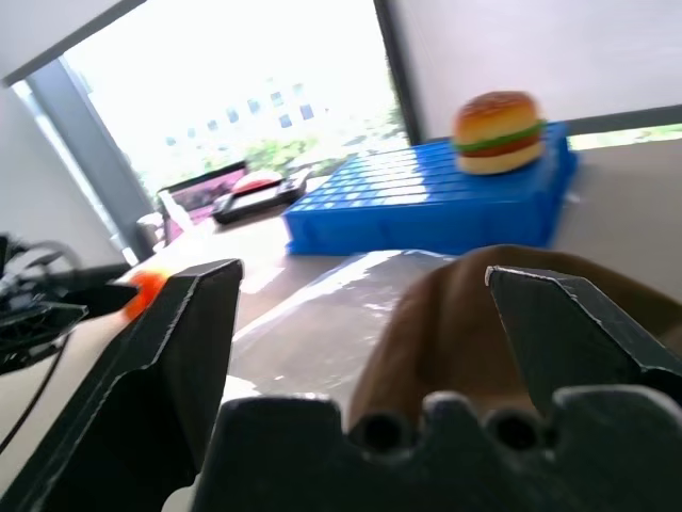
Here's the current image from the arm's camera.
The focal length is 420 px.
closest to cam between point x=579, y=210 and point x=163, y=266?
point x=579, y=210

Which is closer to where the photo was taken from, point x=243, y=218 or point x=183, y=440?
point x=183, y=440

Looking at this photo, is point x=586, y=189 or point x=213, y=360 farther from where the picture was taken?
point x=586, y=189

